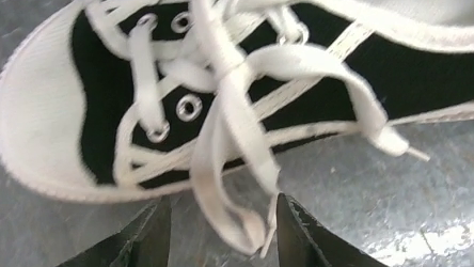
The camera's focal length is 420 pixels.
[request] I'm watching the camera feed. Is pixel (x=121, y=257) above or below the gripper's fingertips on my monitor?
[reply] below
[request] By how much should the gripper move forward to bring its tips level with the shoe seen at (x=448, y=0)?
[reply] 62 millimeters
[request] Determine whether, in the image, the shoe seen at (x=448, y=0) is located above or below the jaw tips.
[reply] above
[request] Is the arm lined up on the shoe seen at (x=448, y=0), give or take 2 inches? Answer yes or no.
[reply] no
